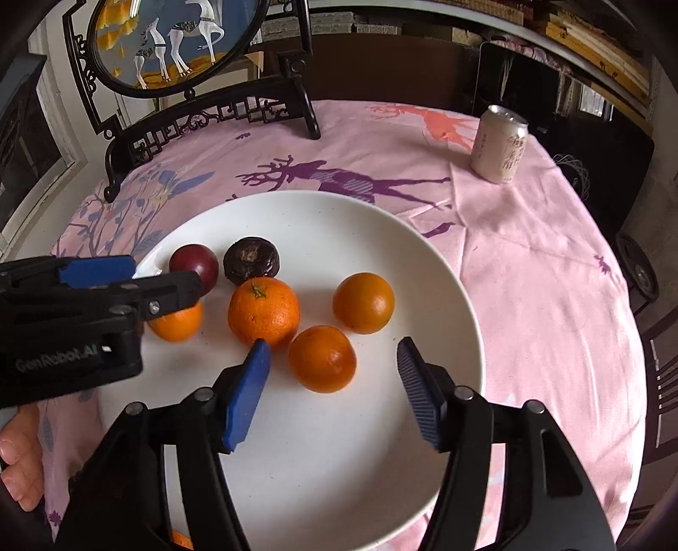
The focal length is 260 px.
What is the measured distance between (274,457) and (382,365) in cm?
8.7

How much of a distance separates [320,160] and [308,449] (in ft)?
0.972

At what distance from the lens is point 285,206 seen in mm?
204

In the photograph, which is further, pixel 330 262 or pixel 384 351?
pixel 330 262

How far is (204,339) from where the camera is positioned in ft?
0.537

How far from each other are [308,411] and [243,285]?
8.3 cm

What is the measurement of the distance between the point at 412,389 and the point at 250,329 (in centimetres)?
9.0

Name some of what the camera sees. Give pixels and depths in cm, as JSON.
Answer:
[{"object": "stemmed orange", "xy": [263, 311], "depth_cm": 13.7}]

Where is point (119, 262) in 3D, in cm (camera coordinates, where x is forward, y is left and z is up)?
(13.0, 14.4, 0.9)

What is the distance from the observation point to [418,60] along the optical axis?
0.658 m

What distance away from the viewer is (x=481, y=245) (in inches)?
7.85

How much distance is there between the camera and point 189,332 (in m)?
0.142

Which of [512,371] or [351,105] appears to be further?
[351,105]

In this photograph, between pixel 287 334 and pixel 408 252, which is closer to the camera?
pixel 287 334

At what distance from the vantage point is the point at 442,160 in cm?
29.2

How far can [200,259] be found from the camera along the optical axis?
0.164 m

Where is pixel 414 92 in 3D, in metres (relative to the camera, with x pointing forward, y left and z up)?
(0.760, -0.293, 0.688)

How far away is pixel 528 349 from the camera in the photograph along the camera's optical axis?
0.487 ft
